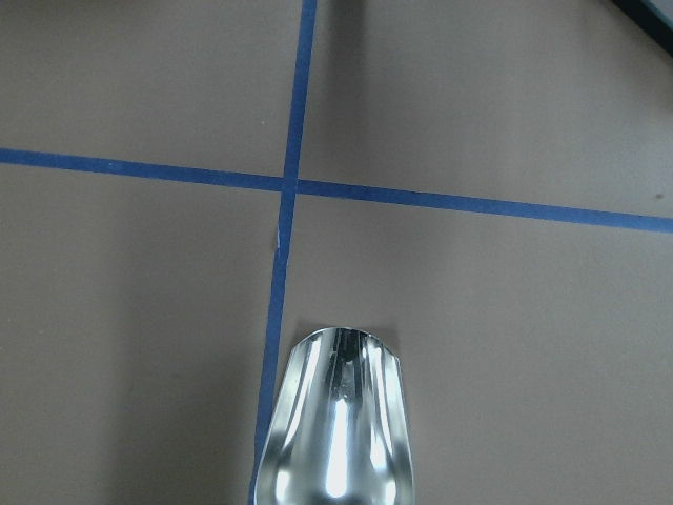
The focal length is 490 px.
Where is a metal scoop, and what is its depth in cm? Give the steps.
Pixel: (337, 430)
Endpoints: (272, 416), (406, 416)
Size in the image = 406 - 272 = 134 px
Physical size ≈ 8.9 cm
Depth = focal length · physical size / size in the image = 490 · 8.9 / 134 = 32.5 cm
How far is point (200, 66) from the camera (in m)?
0.338
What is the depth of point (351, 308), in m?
0.339
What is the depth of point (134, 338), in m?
0.335
